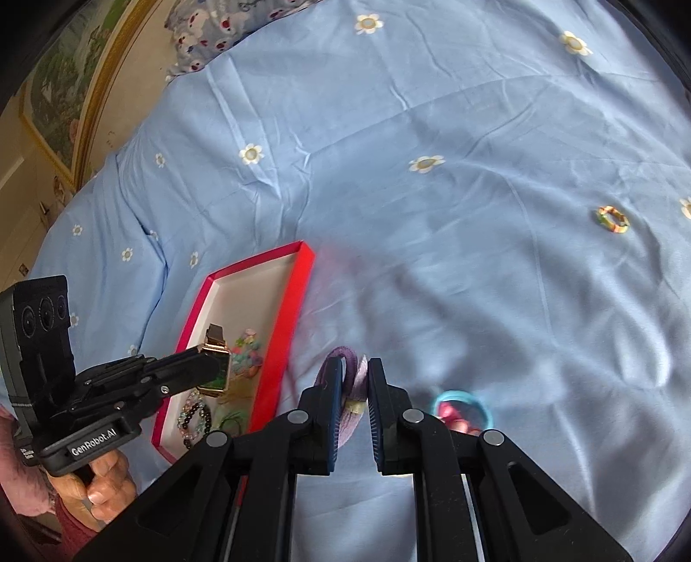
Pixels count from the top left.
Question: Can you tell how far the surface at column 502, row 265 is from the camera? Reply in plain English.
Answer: The camera's distance to the surface at column 502, row 265 comes out to 173 millimeters.

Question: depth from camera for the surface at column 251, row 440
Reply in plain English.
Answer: From the lens, the surface at column 251, row 440 is about 73 millimeters away.

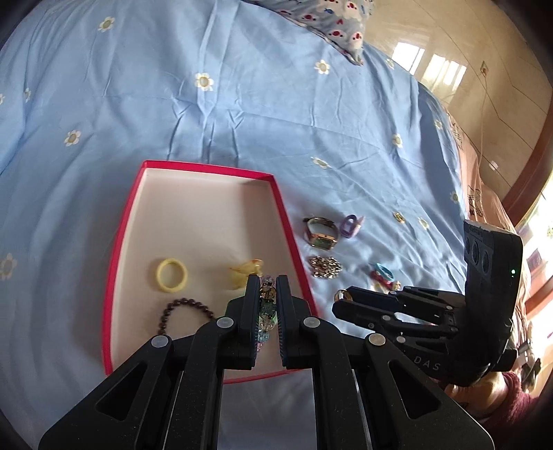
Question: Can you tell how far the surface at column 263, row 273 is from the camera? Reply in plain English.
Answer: The camera's distance to the surface at column 263, row 273 comes out to 253 millimeters.

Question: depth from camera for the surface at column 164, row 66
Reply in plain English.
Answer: From the lens, the surface at column 164, row 66 is about 319 millimeters away.

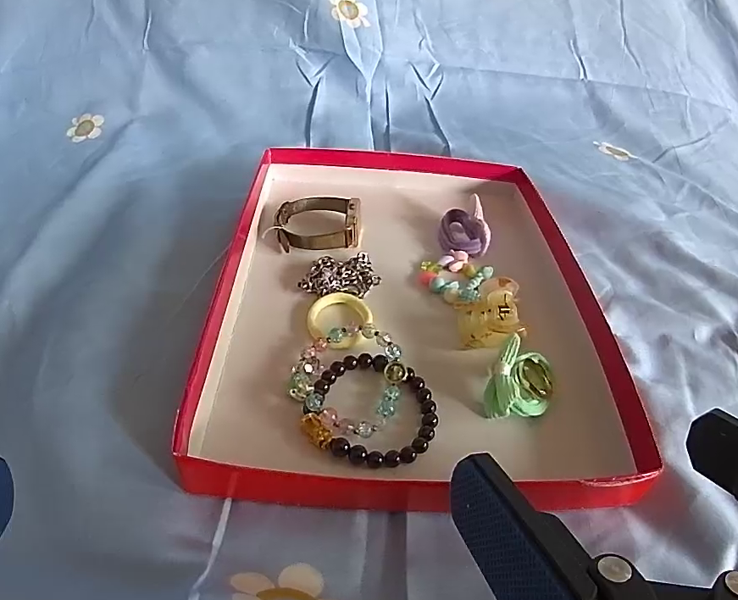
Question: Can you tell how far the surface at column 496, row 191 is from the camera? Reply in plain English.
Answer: The camera's distance to the surface at column 496, row 191 comes out to 419 millimeters.

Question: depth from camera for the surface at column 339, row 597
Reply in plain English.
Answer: From the lens, the surface at column 339, row 597 is about 170 millimeters away.

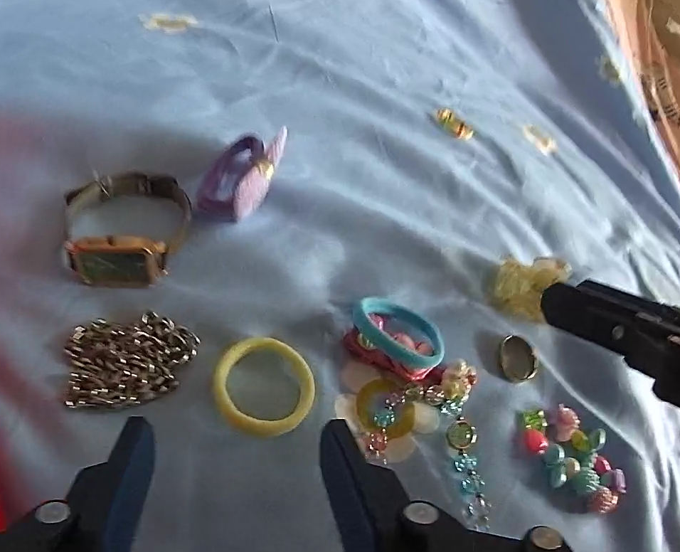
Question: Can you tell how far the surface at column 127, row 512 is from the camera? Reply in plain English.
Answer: The camera's distance to the surface at column 127, row 512 comes out to 74 millimeters.

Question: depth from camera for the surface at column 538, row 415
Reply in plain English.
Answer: From the lens, the surface at column 538, row 415 is about 183 millimeters away.

